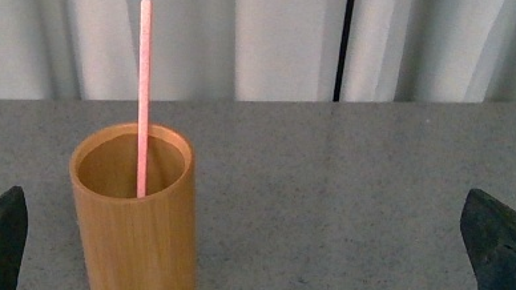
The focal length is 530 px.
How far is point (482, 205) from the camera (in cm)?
9.4
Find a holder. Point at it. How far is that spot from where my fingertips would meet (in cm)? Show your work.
Where the fingertips would meet: pixel (232, 202), depth: about 10.0 cm
Holder: pixel (132, 254), depth: about 33.4 cm
Ahead = object depth - fingertip depth = 33.4 - 10.0 = 23.4 cm
Right of the fingertips: about -4.5 cm
Down from the fingertips: about 8.5 cm
Distance = sqrt(ahead^2 + right^2 + down^2) = sqrt(23.4^2 + (-4.5)^2 + 8.5^2) = 25.3 cm
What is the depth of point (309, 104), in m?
0.640
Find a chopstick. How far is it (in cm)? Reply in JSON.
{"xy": [142, 97], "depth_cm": 37.0}
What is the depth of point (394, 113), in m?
0.621
